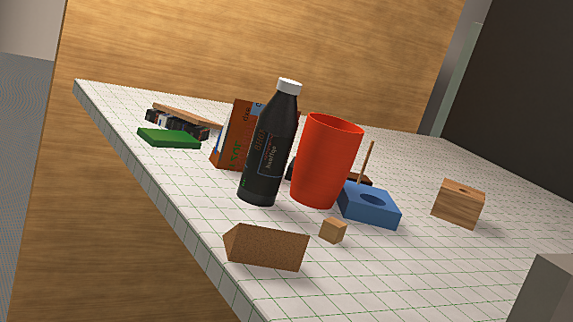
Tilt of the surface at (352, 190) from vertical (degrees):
90 deg
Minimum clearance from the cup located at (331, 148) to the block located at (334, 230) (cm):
7.1 cm
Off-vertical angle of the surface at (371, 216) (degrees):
0 deg
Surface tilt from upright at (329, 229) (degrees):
1 deg
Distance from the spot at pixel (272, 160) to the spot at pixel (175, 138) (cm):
21.3 cm
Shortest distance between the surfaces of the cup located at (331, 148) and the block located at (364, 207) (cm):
0.6 cm
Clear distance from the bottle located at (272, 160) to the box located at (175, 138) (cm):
14.4 cm
